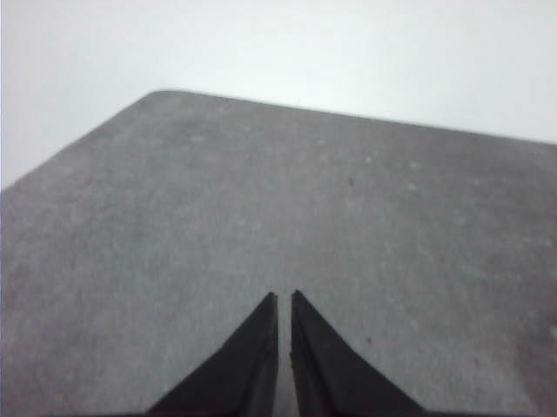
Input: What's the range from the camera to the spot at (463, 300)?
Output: about 32.5 cm
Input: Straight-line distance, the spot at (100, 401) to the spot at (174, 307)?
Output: about 7.6 cm
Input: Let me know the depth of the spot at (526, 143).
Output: about 69.9 cm
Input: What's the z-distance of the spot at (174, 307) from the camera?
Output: about 28.1 cm
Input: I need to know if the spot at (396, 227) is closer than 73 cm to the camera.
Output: yes
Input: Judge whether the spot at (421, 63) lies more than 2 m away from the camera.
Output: no
